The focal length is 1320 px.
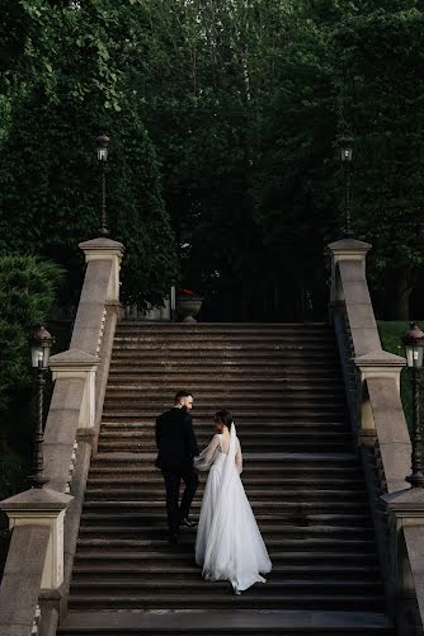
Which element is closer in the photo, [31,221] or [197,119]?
[31,221]

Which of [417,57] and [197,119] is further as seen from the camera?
[197,119]

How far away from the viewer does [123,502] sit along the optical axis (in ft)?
58.8

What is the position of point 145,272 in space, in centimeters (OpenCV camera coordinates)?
(-181, -124, 3596)

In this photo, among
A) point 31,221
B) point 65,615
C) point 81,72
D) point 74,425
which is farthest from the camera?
point 31,221

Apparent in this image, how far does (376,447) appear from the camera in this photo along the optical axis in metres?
17.8

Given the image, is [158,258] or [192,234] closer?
[158,258]

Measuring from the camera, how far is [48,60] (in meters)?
22.3

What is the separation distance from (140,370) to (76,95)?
4.65 metres

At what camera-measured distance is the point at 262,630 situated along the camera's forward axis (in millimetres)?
14354

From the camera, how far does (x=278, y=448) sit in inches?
790

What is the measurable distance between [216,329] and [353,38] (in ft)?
41.9

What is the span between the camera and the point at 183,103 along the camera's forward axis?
148 ft

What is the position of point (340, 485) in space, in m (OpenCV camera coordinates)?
(1.77, 2.31, 18.23)

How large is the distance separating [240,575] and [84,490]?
3362 mm

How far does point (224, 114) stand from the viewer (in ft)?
146

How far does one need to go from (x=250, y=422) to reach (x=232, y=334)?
357 centimetres

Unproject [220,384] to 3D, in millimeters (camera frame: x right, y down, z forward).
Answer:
(138, 1100, 22072)

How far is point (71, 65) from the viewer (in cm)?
2239

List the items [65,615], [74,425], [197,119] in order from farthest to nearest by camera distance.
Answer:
[197,119], [74,425], [65,615]

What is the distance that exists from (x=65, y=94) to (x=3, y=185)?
284 centimetres

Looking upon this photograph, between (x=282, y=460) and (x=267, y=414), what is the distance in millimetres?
2175

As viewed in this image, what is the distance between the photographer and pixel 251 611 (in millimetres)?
15183
